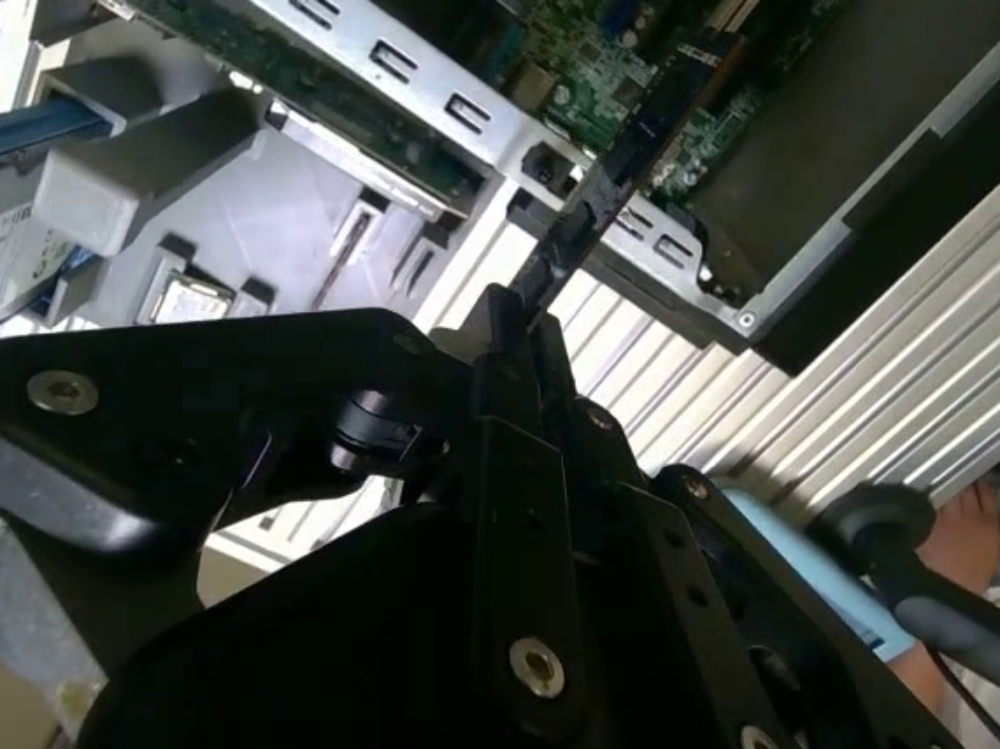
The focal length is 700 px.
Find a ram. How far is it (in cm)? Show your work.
Position in the image: (623, 153)
Edge pixels: (521, 296), (722, 30)
Span in the image = √((722 − 521)² + (296 − 30)²) = 333 px
Actual span ≈ 6.6 cm
Distance from the camera = focal length × actual span ÷ span in the image = 700 × 6.6 ÷ 333 = 13.9 cm
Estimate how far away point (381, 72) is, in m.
0.172
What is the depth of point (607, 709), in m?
0.069
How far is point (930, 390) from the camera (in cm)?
41.8
